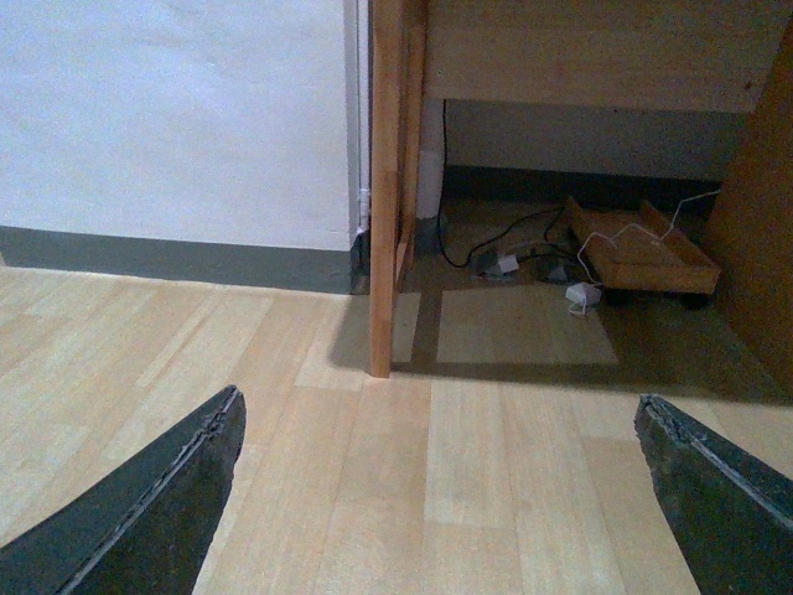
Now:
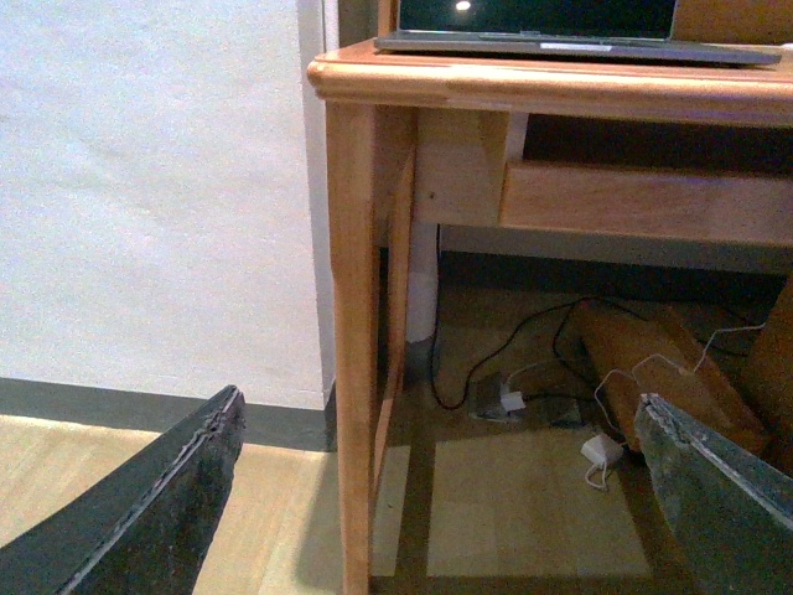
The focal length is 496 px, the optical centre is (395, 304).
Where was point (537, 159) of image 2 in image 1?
moved
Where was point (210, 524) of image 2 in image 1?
on the gripper
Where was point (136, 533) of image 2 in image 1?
on the gripper
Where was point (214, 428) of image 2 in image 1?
on the gripper
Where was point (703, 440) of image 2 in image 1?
on the gripper
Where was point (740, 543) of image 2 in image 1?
on the gripper
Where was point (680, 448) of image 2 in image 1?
on the gripper
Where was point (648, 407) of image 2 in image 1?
on the gripper
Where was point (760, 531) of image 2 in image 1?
on the gripper
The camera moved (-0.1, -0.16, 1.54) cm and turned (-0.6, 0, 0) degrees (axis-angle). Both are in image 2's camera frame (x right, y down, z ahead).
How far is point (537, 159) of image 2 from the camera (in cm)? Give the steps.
Same point in image 1: it moved, so can't triangulate
Depth by eye: about 35.2 cm
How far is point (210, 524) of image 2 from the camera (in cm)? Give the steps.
Same point in image 1: it moves with the camera, so can't triangulate
Depth by eye: about 8.7 cm
